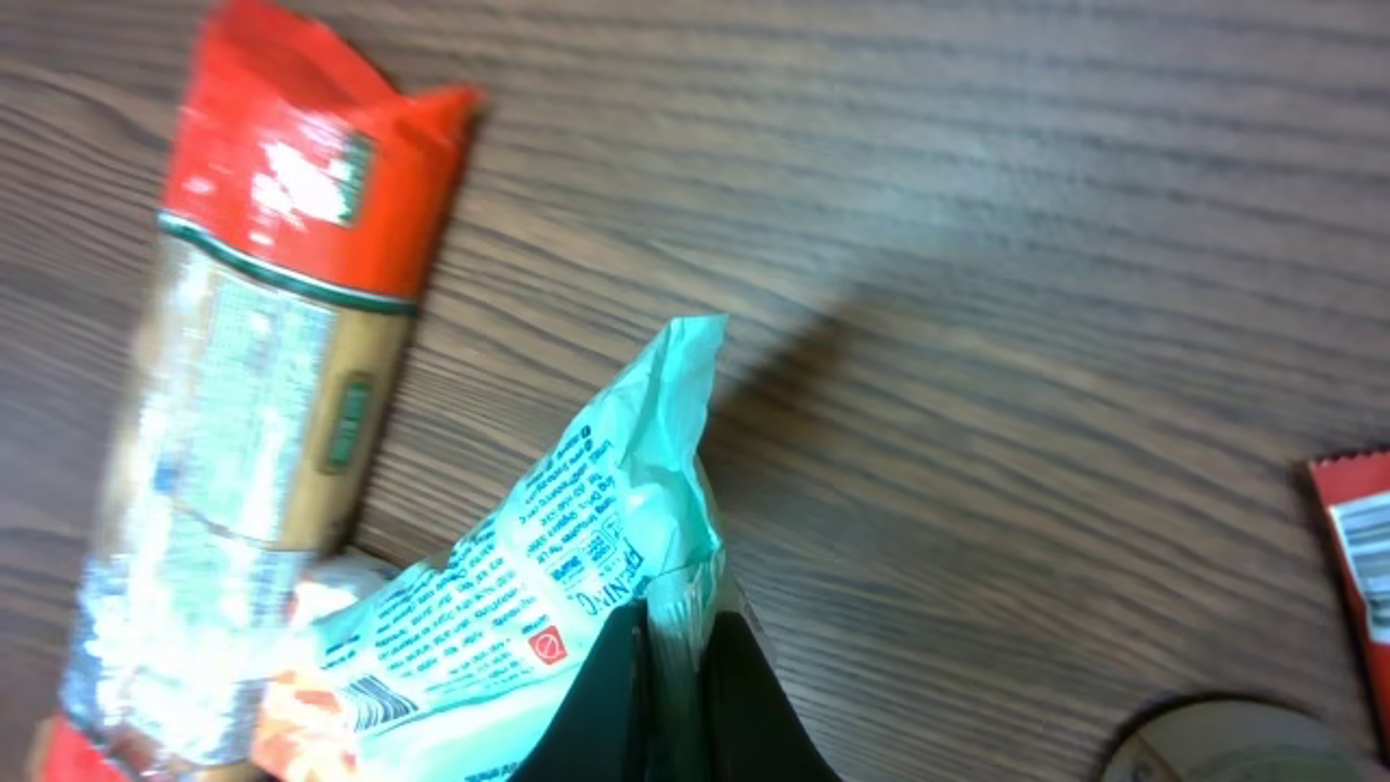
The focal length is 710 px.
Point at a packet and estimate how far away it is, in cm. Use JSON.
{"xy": [316, 155], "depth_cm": 18.2}
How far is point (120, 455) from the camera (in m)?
0.22
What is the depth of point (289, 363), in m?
0.20
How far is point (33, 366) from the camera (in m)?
0.27
